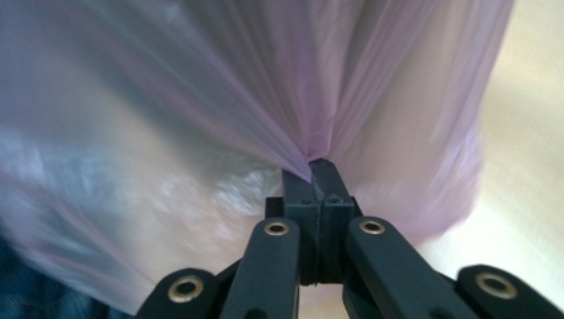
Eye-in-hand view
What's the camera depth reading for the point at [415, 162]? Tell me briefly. Roughly 18.5 cm from the viewpoint.
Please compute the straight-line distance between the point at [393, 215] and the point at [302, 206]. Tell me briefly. Looks like 12.0 cm.
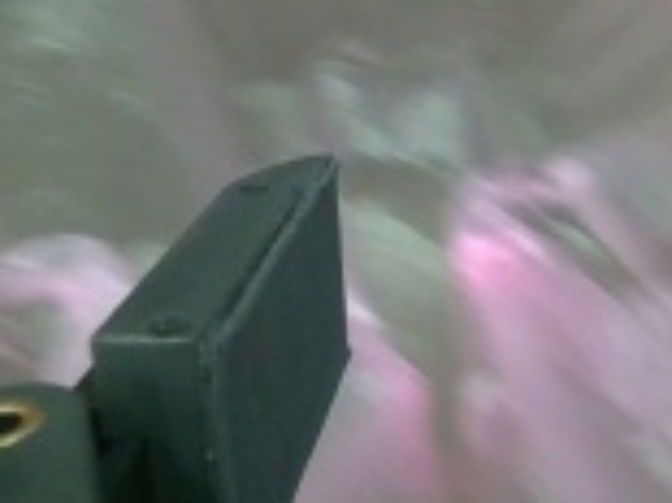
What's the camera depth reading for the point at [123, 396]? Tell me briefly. Roughly 7.3 cm from the viewpoint.
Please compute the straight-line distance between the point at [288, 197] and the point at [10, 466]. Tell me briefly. Looks like 3.7 cm.
